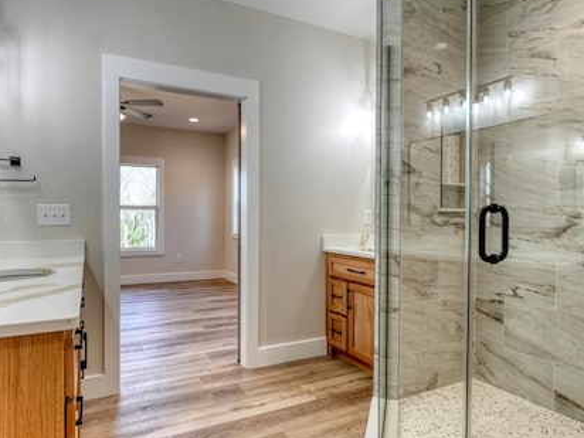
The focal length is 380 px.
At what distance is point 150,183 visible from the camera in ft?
20.4

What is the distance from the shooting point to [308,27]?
2990mm

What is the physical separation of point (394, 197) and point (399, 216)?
0.32 ft

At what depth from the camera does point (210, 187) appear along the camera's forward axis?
6660mm

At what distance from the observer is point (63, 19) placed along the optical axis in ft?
7.37

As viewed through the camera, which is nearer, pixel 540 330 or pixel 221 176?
pixel 540 330

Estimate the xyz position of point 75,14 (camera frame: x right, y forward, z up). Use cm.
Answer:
(-130, 228, 123)

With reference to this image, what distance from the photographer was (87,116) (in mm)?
2300

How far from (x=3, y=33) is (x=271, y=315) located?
7.89 ft

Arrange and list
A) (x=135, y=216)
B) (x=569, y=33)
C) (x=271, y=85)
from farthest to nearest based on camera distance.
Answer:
(x=135, y=216) > (x=271, y=85) > (x=569, y=33)

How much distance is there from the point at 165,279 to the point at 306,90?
4420 millimetres

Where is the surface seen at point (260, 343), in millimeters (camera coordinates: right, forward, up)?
(-240, 2795, -935)

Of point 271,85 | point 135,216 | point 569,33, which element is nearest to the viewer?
point 569,33

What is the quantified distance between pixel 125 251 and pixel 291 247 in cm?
405

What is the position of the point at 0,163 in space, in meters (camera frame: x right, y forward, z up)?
(-1.64, 2.11, 0.31)

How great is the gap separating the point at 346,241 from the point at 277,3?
1.88 metres

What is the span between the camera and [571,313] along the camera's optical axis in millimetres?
2038

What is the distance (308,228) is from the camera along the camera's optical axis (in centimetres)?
302

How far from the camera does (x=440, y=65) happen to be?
217 cm

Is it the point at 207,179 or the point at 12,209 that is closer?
the point at 12,209

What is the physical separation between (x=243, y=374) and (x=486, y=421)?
60.0 inches

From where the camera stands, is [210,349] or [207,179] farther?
[207,179]

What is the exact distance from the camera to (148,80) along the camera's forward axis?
2.43 meters
